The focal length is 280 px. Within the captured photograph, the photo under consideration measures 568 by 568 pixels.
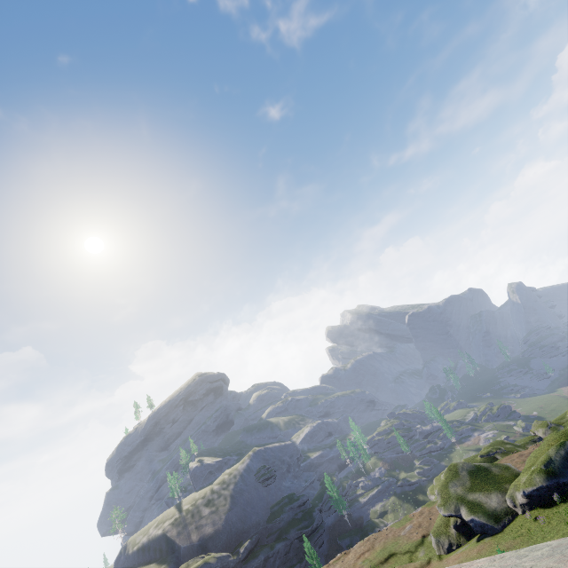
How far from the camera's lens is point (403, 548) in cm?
3800

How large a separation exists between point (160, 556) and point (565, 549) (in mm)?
112179

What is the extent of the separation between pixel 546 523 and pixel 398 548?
22.5 metres

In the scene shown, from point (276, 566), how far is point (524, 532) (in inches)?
2914

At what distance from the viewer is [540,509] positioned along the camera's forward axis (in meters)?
25.4

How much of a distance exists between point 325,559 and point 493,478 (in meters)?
74.9

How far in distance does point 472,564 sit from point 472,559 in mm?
36230

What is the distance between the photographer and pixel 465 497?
3011 cm

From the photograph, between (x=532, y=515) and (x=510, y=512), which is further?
(x=510, y=512)

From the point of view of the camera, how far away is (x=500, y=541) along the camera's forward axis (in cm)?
2538

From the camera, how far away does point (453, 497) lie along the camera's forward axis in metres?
30.6

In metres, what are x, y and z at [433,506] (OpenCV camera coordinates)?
(22.99, 34.17, 43.66)

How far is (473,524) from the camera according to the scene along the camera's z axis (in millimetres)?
28047

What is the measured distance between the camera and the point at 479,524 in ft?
90.8

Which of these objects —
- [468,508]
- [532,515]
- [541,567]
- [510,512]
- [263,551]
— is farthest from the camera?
[263,551]

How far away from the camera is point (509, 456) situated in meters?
46.1

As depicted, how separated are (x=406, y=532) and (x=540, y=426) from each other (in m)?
33.5

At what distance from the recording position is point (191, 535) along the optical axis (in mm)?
78875

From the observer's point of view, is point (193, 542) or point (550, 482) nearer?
point (550, 482)

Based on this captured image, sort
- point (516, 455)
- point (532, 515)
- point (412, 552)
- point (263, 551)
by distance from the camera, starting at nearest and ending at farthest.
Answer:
point (532, 515)
point (412, 552)
point (516, 455)
point (263, 551)

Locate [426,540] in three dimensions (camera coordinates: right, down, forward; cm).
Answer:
(1886, 3401, 3759)

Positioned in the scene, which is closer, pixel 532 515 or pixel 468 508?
pixel 532 515

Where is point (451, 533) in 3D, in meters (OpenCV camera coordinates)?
(18.01, 26.90, 30.58)
